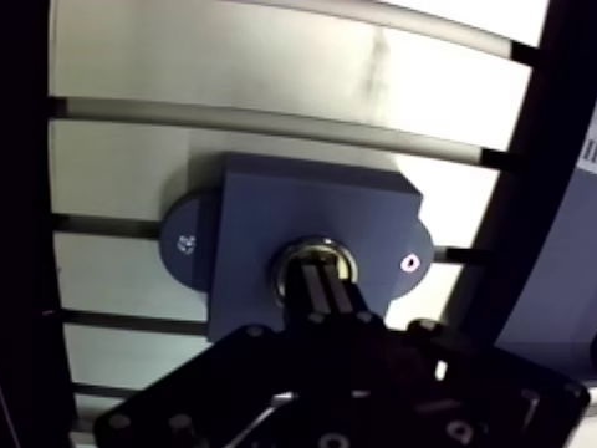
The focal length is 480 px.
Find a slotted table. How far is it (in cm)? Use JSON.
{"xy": [207, 62], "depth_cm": 16.6}
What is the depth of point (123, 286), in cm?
21.0
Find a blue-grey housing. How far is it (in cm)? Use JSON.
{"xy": [250, 217], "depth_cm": 17.0}
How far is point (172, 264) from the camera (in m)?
0.19
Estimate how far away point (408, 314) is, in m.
0.22
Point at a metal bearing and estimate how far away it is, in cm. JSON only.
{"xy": [291, 253], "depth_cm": 17.5}
